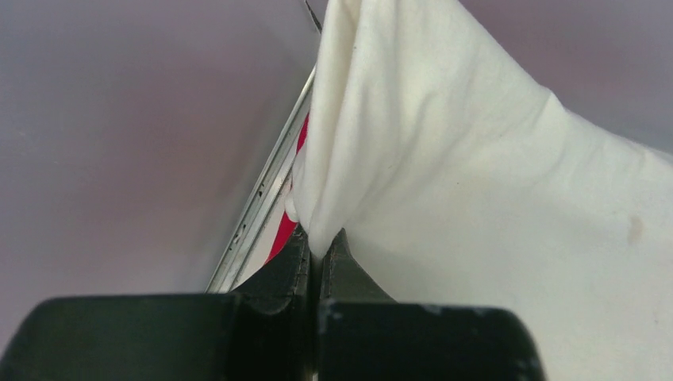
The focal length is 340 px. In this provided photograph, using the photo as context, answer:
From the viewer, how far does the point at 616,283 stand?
233mm

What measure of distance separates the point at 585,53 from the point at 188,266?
0.393 m

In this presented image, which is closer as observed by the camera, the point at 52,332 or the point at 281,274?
the point at 52,332

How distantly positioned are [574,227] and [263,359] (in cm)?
25.2

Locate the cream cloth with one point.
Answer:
(475,198)

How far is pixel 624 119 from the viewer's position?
273mm

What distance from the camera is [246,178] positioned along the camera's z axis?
37.7cm

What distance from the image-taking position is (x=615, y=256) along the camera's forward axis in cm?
23.3

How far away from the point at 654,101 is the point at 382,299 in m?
0.297

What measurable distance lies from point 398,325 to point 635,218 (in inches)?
11.09

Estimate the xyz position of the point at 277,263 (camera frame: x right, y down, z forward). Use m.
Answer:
(-0.016, 0.020, 0.099)

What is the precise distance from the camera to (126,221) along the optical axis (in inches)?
10.77

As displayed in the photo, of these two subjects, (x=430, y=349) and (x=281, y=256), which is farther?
(x=281, y=256)

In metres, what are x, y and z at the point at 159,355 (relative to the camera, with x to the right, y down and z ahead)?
(-0.016, 0.014, 0.031)

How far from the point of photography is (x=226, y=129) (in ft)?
1.059

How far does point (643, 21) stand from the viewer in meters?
0.205

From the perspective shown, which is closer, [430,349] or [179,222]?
[430,349]

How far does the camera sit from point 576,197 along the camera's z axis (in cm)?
23.2
